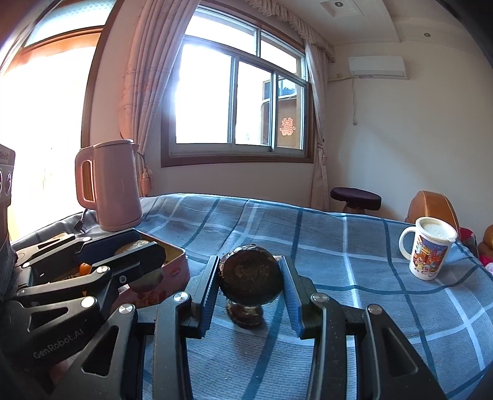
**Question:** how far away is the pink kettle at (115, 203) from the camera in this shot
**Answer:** 39.6 centimeters

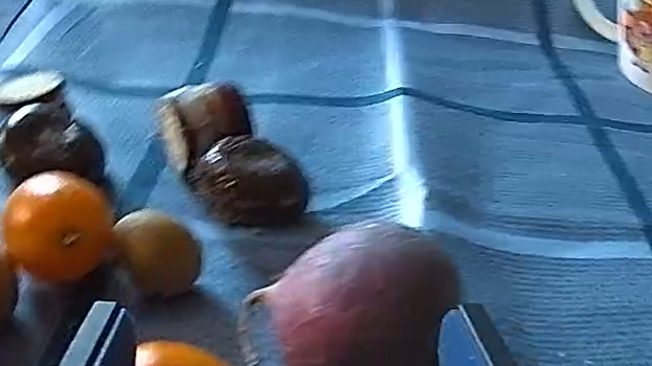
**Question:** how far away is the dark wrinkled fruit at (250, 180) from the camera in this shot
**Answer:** 21.8 centimeters

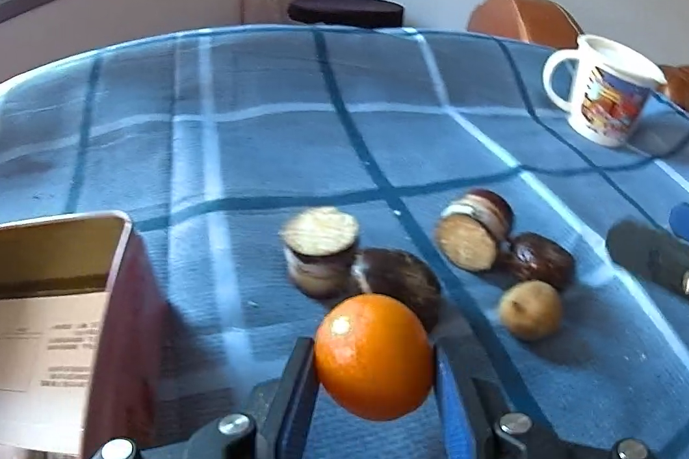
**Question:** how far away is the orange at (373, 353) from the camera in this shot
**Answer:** 10.2 centimeters

